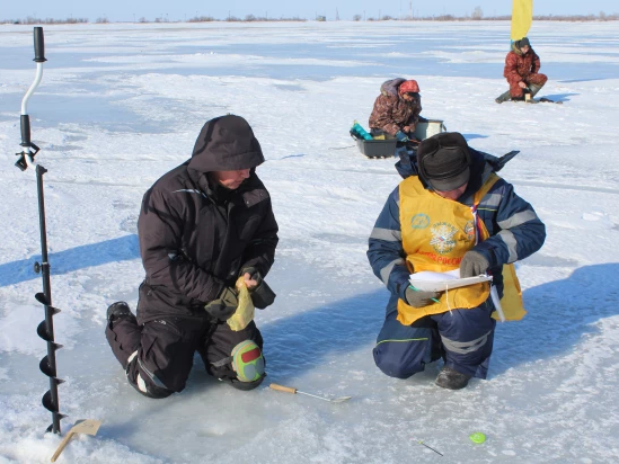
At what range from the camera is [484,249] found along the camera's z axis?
9.52 feet

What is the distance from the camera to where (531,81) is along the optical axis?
1272cm

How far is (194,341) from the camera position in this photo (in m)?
3.03

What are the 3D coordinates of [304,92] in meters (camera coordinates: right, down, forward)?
(-0.08, -2.57, 13.47)

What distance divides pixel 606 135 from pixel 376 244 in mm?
7219

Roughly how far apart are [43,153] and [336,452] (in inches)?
232

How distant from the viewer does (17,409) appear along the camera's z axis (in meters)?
2.71

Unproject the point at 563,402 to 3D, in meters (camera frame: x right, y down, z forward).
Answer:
(1.00, 0.67, 2.87)

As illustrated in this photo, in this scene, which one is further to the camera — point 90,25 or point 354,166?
point 90,25

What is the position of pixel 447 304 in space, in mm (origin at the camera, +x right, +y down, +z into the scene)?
(548, 290, 2907)

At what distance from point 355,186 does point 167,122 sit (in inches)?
168

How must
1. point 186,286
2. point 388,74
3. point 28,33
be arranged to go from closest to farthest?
point 186,286 → point 388,74 → point 28,33

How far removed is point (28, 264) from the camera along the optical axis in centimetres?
422

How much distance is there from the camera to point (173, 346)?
2.91 metres

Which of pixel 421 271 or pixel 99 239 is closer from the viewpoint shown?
pixel 421 271

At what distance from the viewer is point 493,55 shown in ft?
79.2

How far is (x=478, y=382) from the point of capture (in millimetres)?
3059

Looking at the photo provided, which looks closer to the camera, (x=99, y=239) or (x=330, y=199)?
(x=99, y=239)

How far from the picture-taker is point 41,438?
2.48m

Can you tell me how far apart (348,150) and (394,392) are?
5436 mm

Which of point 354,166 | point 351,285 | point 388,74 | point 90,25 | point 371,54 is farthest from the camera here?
point 90,25

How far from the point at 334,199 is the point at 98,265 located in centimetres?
228

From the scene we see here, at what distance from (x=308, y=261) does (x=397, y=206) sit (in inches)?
58.2
